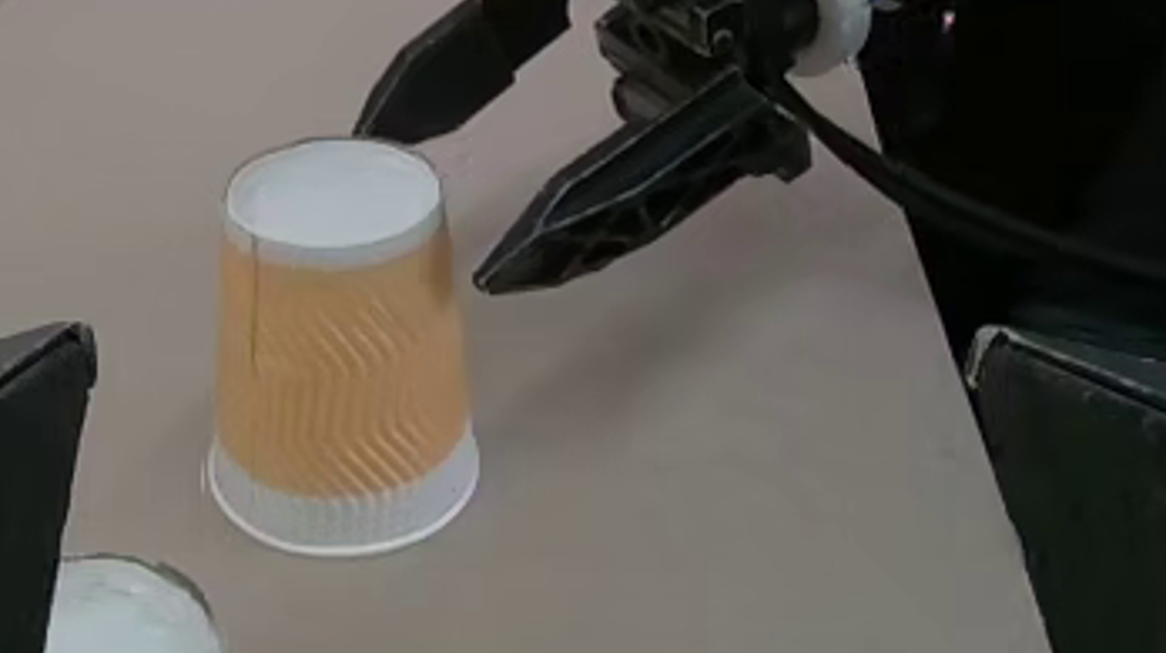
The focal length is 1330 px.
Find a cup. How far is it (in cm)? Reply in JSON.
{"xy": [340, 453], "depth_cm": 30.6}
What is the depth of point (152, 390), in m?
0.374
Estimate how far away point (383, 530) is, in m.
0.318
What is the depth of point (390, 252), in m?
0.287
